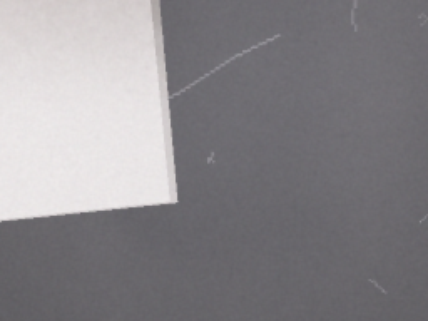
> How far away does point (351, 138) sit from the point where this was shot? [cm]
22.1
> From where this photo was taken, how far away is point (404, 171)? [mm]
229
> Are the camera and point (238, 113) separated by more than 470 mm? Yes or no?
No.
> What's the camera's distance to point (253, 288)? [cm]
24.6
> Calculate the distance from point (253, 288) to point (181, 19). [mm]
91
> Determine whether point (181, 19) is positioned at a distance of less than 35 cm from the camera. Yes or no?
Yes.
